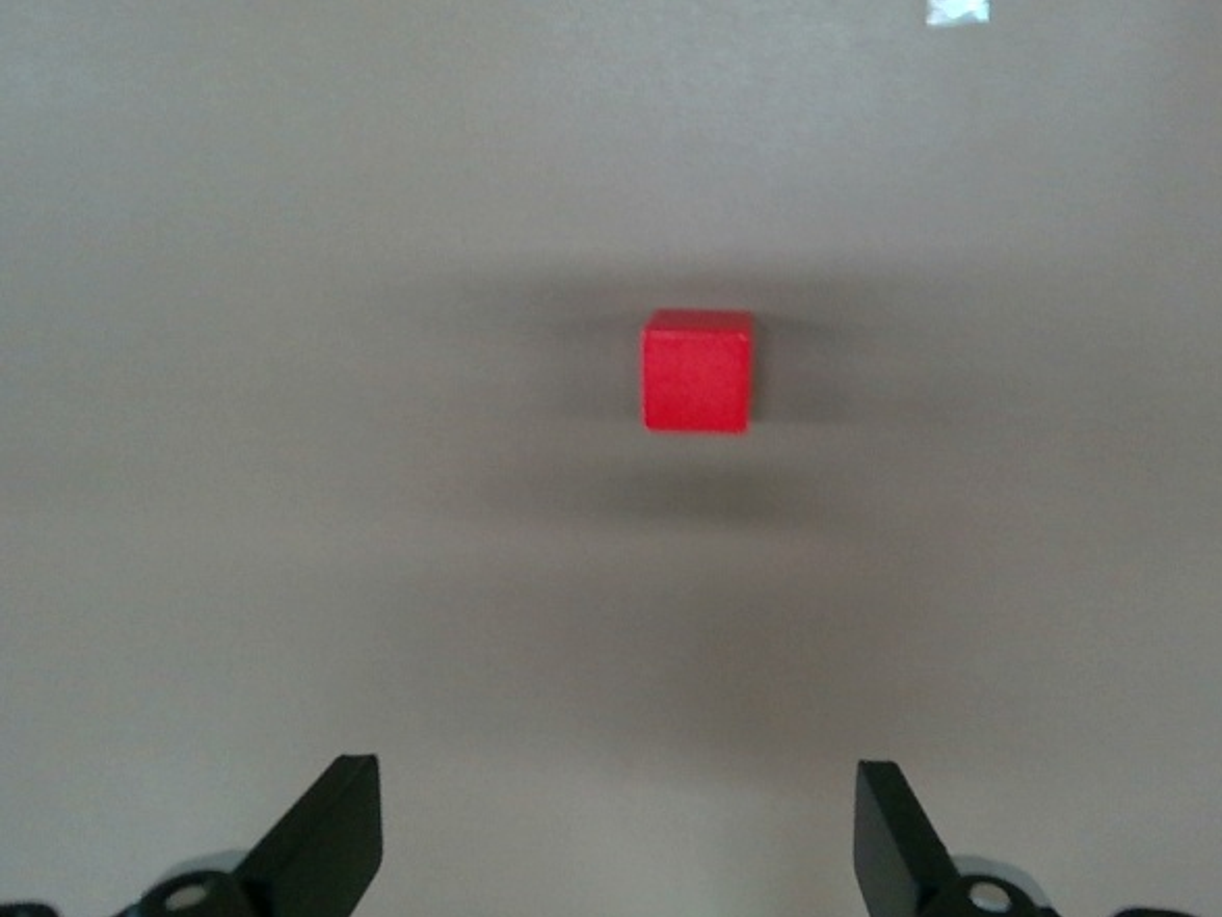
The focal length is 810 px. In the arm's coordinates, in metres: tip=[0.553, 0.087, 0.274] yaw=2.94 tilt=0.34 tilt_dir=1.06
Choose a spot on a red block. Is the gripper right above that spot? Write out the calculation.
Red block: at (695, 350)
Spot straight below the gripper: (701, 410)
Offset right in the picture ≈ -0.003 m
Offset up in the picture ≈ 0.028 m
Picture right, in the arm's axes = (cos(yaw), sin(yaw)) = (cos(2.94), sin(2.94)) = (-0.980, 0.200)
Picture up, in the arm's axes = (-sin(yaw), cos(yaw)) = (-0.200, -0.980)
Move = offset right × picture right + offset up × picture up = -0.003 × (-0.980, 0.200) + 0.028 × (-0.200, -0.980) = (-0.003, -0.028) m
Target = tip + move = (0.553, 0.087) + (-0.003, -0.028) = (0.550, 0.059) m
Length of the move = √((-0.003)² + (-0.028)²) = 0.028 m
Lined up (within 0.02 m)? 0.028 ≥ 0.02, so no
